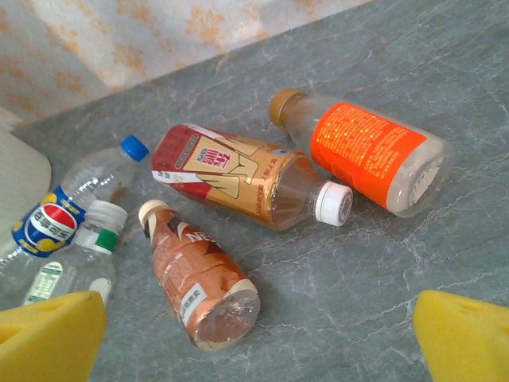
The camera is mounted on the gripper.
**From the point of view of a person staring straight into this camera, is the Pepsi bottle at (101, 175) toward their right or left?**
right

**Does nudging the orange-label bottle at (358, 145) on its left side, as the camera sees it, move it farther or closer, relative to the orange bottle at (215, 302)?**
farther

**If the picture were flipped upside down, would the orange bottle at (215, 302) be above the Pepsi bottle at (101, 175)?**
yes

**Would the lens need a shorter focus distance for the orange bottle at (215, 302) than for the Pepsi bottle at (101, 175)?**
yes

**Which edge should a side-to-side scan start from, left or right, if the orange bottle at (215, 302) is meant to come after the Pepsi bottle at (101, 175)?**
left

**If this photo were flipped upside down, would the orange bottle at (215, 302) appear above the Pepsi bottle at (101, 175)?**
yes

